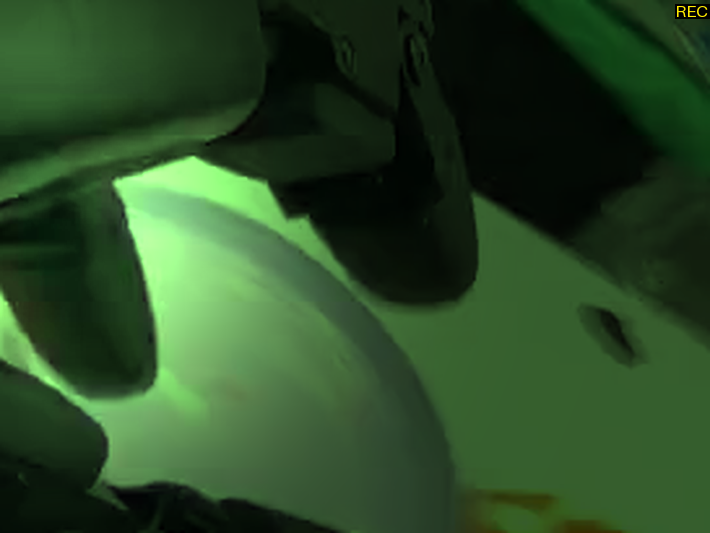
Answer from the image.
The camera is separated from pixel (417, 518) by 39.5 cm.
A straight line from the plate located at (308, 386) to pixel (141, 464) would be 10.7 cm long.
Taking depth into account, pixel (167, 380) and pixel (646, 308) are 54.5 cm apart.
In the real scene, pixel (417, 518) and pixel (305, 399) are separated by 6.6 cm, point to point.
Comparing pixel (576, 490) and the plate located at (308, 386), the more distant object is pixel (576, 490).
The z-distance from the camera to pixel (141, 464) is 32.9 cm.
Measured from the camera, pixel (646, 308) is 82.5 cm away.
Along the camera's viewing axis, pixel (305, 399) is 41.5 cm out.
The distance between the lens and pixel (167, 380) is 36.7 cm.
